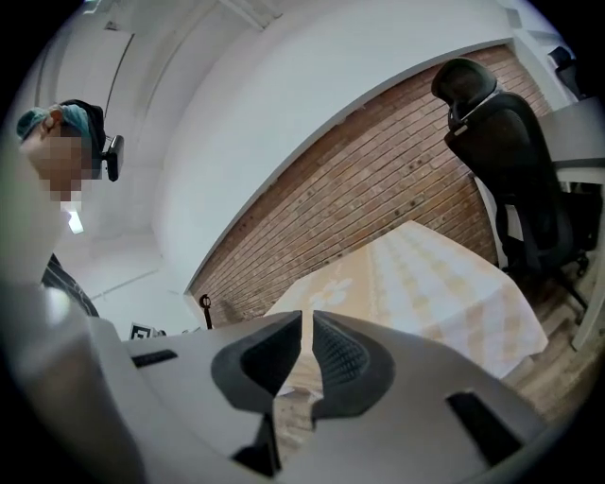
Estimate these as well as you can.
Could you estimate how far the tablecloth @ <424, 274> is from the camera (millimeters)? 254 millimeters
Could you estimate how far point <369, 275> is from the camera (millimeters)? 425 millimeters
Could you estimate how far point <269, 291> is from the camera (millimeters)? 1345 millimeters
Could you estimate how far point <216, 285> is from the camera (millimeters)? 1779 millimeters
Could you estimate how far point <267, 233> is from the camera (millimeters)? 1166 millimeters
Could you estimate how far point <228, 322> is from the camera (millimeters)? 1989 millimeters
